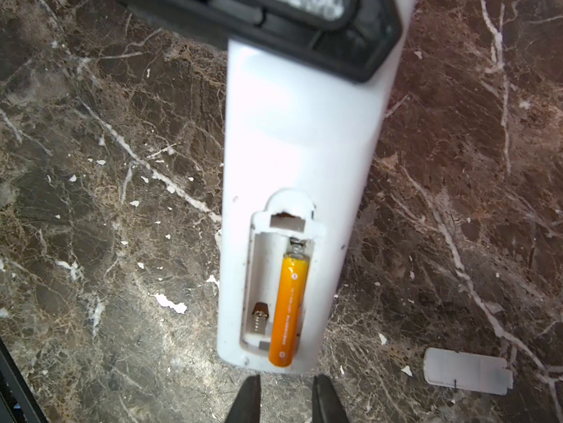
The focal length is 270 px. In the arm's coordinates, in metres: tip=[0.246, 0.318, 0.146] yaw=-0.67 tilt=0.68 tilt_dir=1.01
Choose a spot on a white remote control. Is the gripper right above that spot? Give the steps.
White remote control: at (298, 131)
Going straight down, the gripper lands at: (285, 375)
Gap right in the picture ≈ 0.009 m
Gap up in the picture ≈ 0.074 m
Picture right, in the arm's axes = (cos(yaw), sin(yaw)) = (cos(-0.67), sin(-0.67)) = (0.784, -0.621)
Picture up, in the arm's axes = (-sin(yaw), cos(yaw)) = (0.621, 0.784)
Move = gap right × picture right + gap up × picture up = 0.009 × (0.784, -0.621) + 0.074 × (0.621, 0.784) = (0.053, 0.052) m
New position = tip + move = (0.246, 0.318) + (0.053, 0.052) = (0.299, 0.370) m
Length of the move = √(0.053² + 0.052²) = 0.074 m
Lined up (within 0.02 m)? 0.074 ≥ 0.02, so no
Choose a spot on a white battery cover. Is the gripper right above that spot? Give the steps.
White battery cover: at (467, 371)
Going straight down, the gripper lands at: (285, 375)
Gap right in the picture ≈ 0.131 m
Gap up in the picture ≈ -0.024 m
Picture right, in the arm's axes = (cos(yaw), sin(yaw)) = (cos(-0.67), sin(-0.67)) = (0.784, -0.621)
Picture up, in the arm's axes = (-sin(yaw), cos(yaw)) = (0.621, 0.784)
Move = gap right × picture right + gap up × picture up = 0.131 × (0.784, -0.621) + (-0.024) × (0.621, 0.784) = (0.088, -0.100) m
New position = tip + move = (0.246, 0.318) + (0.088, -0.100) = (0.334, 0.218) m
Length of the move = √(0.088² + (-0.100)²) = 0.133 m
Lined up (within 0.02 m)? 0.133 ≥ 0.02, so no
